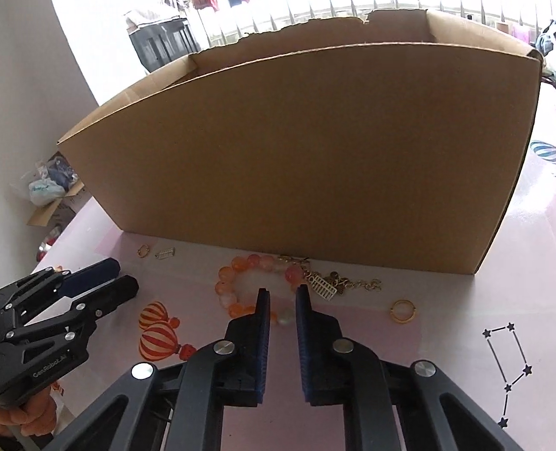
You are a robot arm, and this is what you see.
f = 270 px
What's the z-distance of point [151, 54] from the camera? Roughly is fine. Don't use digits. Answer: one hundred centimetres
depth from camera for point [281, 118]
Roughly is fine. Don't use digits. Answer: nine centimetres
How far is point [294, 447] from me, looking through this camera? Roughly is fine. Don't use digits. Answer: nine centimetres
